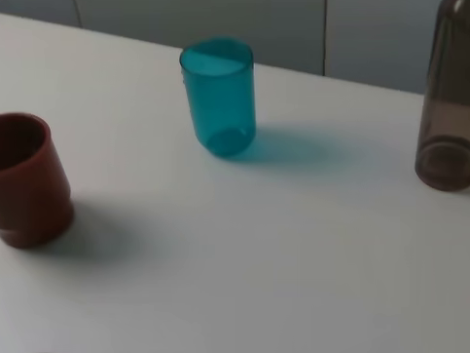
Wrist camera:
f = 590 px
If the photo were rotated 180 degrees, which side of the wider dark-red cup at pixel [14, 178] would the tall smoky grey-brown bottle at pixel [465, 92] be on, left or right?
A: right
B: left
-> B
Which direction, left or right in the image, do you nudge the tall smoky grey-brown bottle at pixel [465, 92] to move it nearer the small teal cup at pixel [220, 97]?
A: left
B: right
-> A
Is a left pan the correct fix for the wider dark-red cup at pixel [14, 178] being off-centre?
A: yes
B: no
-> A
